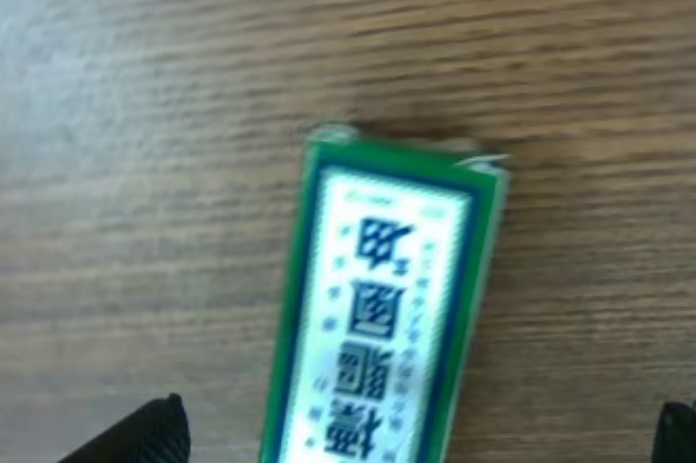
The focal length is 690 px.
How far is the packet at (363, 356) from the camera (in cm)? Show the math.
Physical size ~ 3.0 cm
Opposite edges: (278, 342), (459, 372)
Size in the image = sqrt((459 - 278)**2 + (372 - 342)**2) = 183 px
Depth = focal length * physical size / size in the image = 690 * 3.0 / 183 = 11.3 cm
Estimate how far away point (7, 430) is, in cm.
15.3
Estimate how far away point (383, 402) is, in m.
0.111
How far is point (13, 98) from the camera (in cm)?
14.2
